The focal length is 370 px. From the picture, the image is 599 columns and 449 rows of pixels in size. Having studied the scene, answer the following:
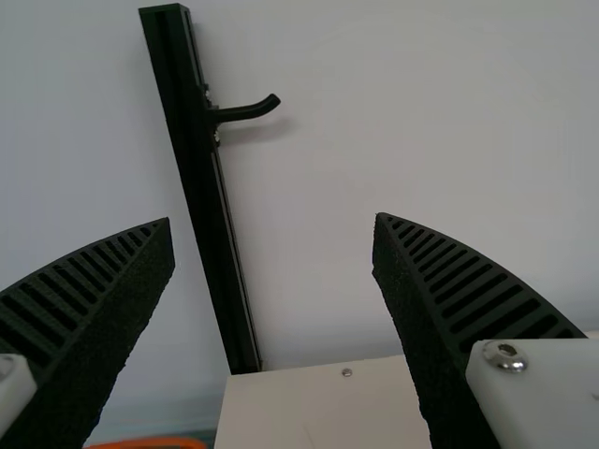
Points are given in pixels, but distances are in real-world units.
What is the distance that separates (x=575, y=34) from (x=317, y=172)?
342 mm

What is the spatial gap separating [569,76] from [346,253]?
13.95 inches

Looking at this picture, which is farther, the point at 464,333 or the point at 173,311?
the point at 173,311

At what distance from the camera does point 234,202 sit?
0.48 m

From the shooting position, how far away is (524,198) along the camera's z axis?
0.51m

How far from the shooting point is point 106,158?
17.48 inches

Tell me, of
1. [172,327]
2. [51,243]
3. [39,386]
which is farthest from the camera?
[172,327]

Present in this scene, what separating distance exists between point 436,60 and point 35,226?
21.57 inches

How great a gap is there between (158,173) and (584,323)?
2.200 ft

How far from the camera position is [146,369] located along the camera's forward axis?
22.73 inches

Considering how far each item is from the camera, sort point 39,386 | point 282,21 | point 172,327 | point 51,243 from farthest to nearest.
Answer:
point 172,327 > point 51,243 > point 282,21 > point 39,386

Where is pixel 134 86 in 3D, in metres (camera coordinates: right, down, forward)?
(-0.189, -0.151, 0.414)

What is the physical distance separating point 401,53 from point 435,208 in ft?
0.68

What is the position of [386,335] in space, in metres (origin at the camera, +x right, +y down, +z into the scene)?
(0.135, 0.183, 0.572)

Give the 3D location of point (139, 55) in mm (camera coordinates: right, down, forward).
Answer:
(-178, -181, 403)

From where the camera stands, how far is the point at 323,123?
1.487ft

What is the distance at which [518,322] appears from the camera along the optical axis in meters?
0.08

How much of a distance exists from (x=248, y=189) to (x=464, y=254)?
39.8cm

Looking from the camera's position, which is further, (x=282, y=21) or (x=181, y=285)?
(x=181, y=285)

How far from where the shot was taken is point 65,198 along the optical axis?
460 millimetres

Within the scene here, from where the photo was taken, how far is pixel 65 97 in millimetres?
415

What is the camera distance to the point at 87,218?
0.47 metres

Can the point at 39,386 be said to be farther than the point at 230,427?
No
